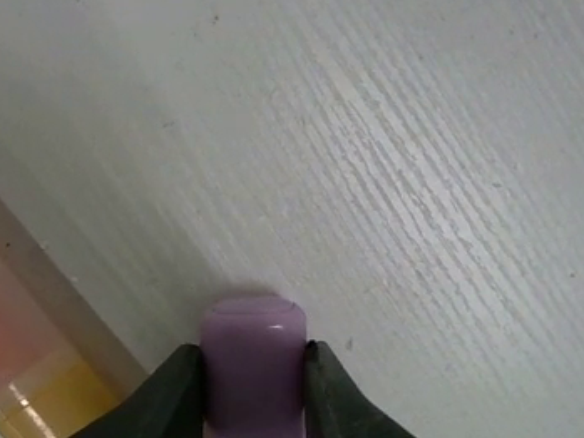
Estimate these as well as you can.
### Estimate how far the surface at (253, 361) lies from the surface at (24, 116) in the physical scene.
They're about 0.072 meters apart.

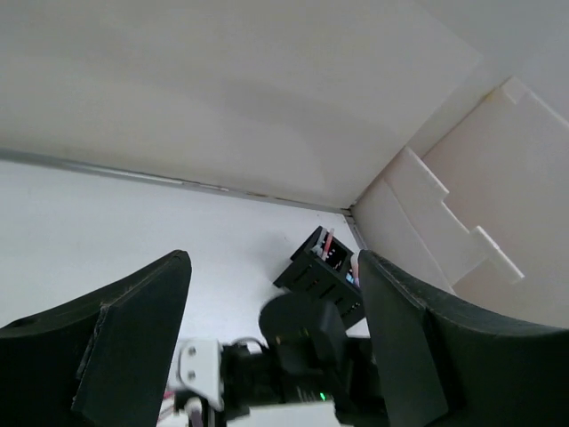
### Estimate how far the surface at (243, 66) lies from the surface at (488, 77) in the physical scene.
They're about 0.679 meters apart.

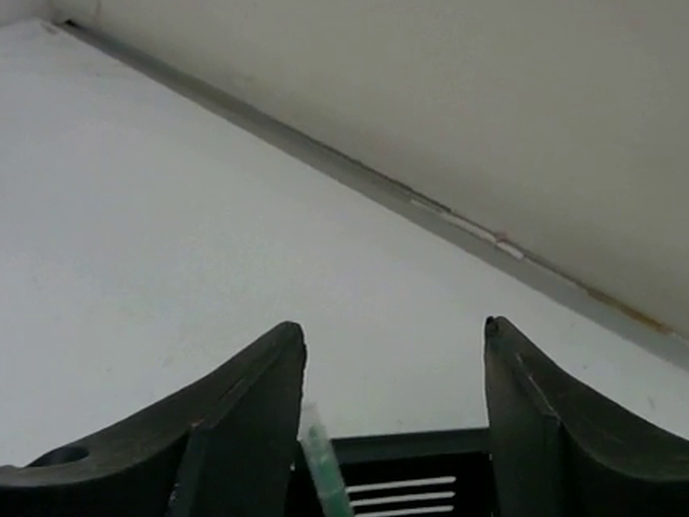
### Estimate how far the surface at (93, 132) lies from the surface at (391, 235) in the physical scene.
They're about 0.329 meters apart.

